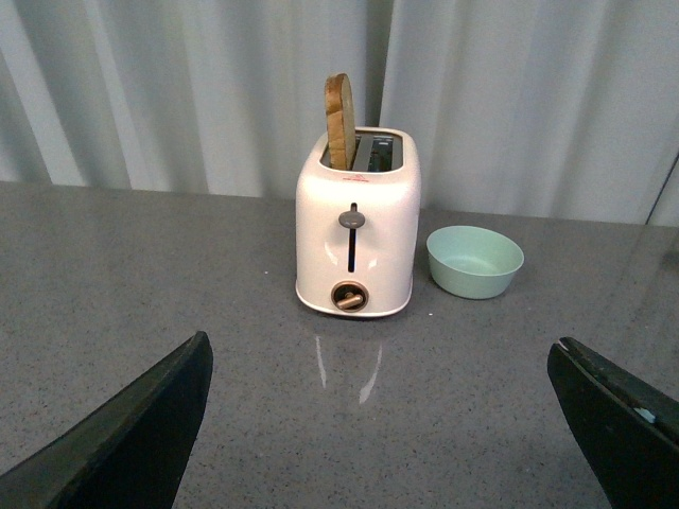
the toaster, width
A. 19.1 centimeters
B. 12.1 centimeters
B
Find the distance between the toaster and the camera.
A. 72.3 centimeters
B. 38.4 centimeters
B
